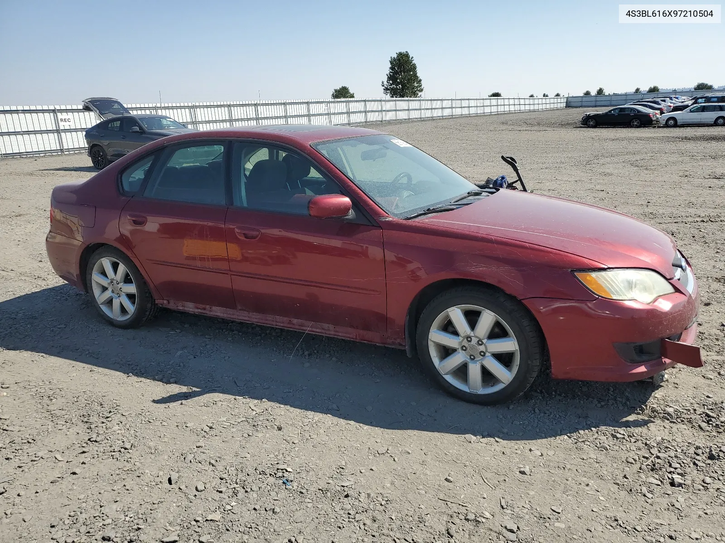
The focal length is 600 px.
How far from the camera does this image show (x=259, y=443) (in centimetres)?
335

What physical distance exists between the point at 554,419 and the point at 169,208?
3.17 meters

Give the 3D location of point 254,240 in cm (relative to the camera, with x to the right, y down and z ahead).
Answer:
(-76, -22, 423)

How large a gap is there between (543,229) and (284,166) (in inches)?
72.8

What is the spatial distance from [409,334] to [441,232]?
70 cm

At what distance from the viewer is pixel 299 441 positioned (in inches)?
132

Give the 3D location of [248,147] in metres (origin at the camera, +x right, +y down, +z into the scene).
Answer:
(-0.85, -0.93, 4.45)

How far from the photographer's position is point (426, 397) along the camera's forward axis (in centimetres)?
381

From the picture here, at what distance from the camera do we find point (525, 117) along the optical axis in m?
49.7

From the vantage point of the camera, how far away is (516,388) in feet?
11.6

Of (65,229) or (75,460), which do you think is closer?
(75,460)

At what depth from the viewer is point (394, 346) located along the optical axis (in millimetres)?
3979

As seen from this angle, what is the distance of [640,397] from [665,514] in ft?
3.75

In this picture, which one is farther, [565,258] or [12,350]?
[12,350]

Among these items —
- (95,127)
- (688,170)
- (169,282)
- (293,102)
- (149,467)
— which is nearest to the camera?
(149,467)

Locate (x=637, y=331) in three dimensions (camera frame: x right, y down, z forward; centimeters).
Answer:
(151, 33, 327)

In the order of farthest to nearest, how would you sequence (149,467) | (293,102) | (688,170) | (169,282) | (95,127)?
(293,102) > (95,127) > (688,170) > (169,282) > (149,467)

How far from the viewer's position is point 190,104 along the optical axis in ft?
96.0

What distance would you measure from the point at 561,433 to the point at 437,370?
2.67 feet

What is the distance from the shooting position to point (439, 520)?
2682mm

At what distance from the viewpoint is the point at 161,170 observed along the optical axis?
4.81 m

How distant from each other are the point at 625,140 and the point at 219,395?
24.3 m

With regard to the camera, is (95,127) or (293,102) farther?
(293,102)
